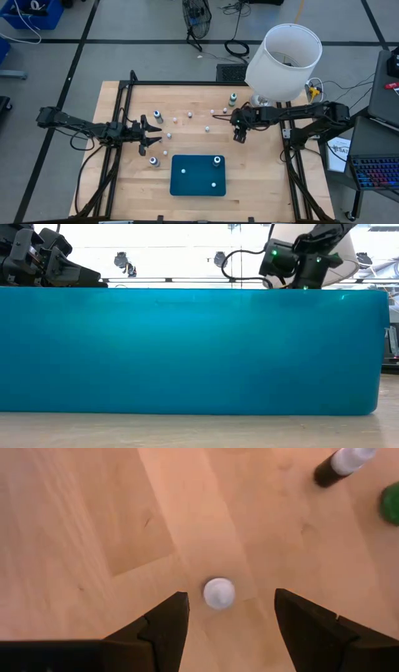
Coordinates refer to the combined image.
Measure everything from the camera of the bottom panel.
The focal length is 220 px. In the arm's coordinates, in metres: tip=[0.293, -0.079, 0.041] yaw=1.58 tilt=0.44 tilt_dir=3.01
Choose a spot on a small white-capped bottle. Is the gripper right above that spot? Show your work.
Small white-capped bottle: at (219, 594)
Where the gripper would land: (232, 596)
Error right in the picture ≈ -0.007 m
Error up in the picture ≈ 0.001 m
Picture right, in the arm's axes = (cos(yaw), sin(yaw)) = (cos(1.58), sin(1.58)) = (-0.009, 1.000)
Picture up, in the arm's axes = (-sin(yaw), cos(yaw)) = (-1.000, -0.009)
Move = error right × picture right + error up × picture up = -0.007 × (-0.009, 1.000) + 0.001 × (-1.000, -0.009) = (-0.001, -0.007) m
New position = tip + move = (0.293, -0.079) + (-0.001, -0.007) = (0.292, -0.086) m
Length of the move = √((-0.001)² + (-0.007)²) = 0.007 m
Lined up (within 0.02 m)? 0.007 < 0.02, so yes
